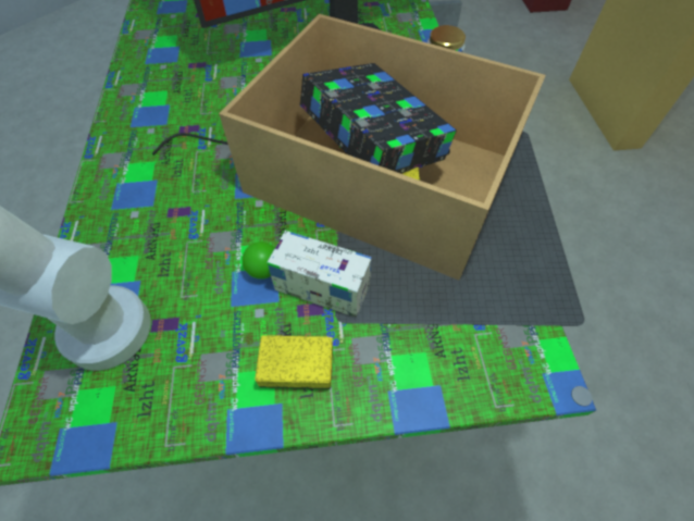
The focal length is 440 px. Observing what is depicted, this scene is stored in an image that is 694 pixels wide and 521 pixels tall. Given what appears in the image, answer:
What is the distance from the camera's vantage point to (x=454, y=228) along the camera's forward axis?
59.0cm

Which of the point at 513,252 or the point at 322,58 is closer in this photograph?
the point at 513,252

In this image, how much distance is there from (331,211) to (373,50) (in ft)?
1.03

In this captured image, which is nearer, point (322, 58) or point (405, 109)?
point (405, 109)

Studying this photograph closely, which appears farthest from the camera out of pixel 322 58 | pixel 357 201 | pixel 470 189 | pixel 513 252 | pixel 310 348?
pixel 322 58

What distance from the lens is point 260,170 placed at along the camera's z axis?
2.285 ft

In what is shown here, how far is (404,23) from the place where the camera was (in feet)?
3.52

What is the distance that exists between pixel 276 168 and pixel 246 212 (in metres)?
0.12

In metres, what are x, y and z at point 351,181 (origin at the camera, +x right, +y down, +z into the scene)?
(0.007, -0.111, 0.612)

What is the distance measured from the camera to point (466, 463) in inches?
49.71

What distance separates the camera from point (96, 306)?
20.58 inches

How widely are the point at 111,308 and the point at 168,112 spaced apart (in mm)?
489

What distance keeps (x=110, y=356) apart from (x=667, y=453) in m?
1.49

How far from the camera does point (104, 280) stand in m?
0.53

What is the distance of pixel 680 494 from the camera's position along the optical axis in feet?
3.99

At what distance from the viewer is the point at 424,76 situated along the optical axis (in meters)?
0.77

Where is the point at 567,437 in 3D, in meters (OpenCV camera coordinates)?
(0.652, 0.524, 1.299)

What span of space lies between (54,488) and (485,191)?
1.39 meters

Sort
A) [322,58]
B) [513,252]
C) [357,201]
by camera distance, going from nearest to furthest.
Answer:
[357,201] → [513,252] → [322,58]

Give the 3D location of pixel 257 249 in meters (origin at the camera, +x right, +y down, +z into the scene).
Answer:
(-0.131, -0.016, 0.642)

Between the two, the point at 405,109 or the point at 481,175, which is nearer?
the point at 405,109

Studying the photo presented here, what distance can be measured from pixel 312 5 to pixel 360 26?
1.483ft

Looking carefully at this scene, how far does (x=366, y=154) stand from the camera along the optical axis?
63.5 cm
